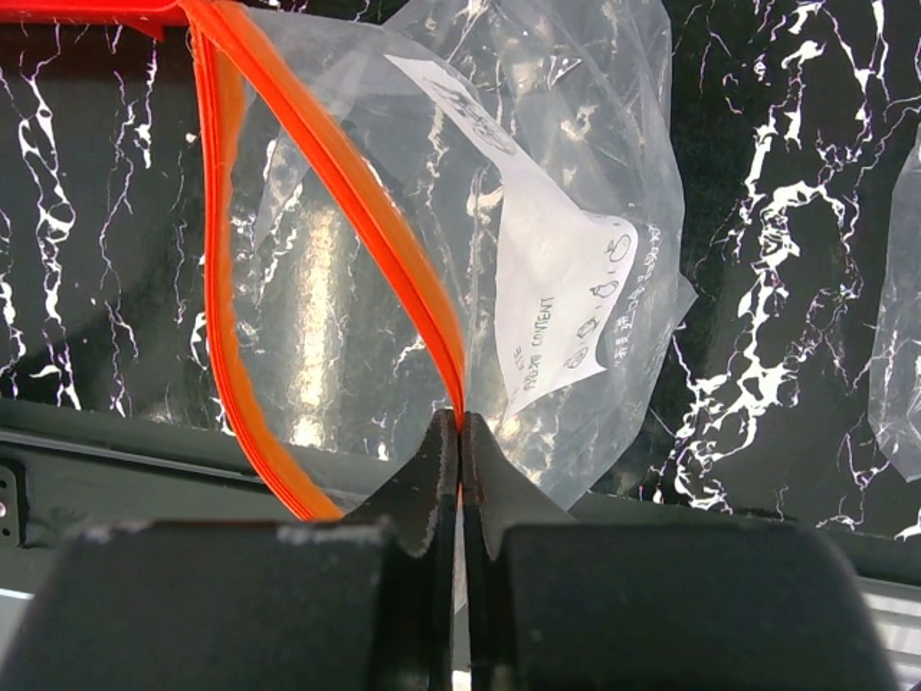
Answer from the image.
the bag @ (897, 344) horizontal side vs hand: Right
remaining stroke from the gripper tips to the bag @ (897, 344): 14 cm
